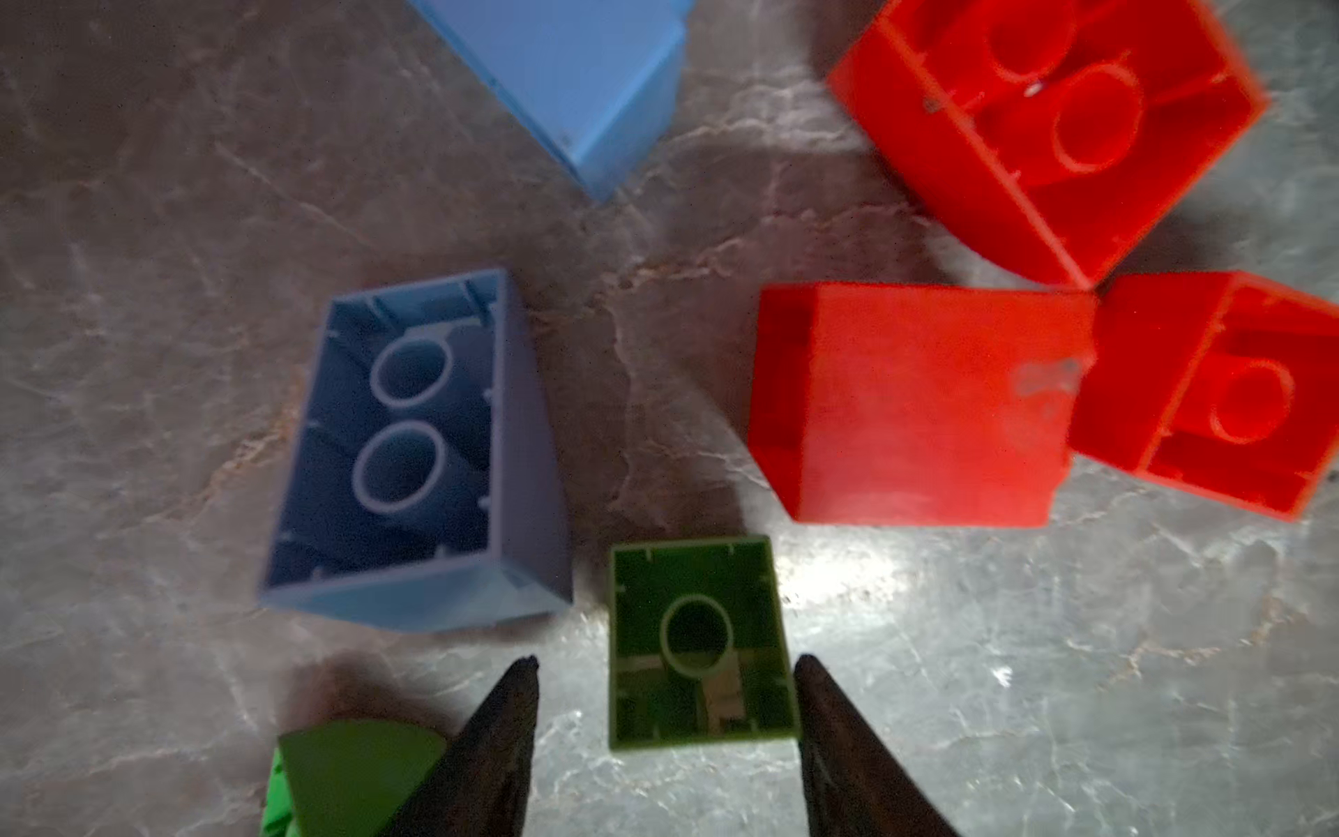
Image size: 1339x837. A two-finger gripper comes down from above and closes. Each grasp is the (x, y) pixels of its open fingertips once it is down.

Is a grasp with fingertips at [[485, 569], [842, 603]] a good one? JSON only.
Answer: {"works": false, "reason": "finger_hits_object"}

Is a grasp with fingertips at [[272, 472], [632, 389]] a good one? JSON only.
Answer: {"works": true}

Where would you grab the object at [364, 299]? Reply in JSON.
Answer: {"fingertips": [[256, 435], [654, 495]]}

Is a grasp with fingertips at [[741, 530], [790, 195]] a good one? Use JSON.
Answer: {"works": true}

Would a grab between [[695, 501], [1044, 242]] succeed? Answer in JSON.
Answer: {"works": true}

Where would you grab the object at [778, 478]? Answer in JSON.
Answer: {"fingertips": [[848, 535], [906, 214]]}

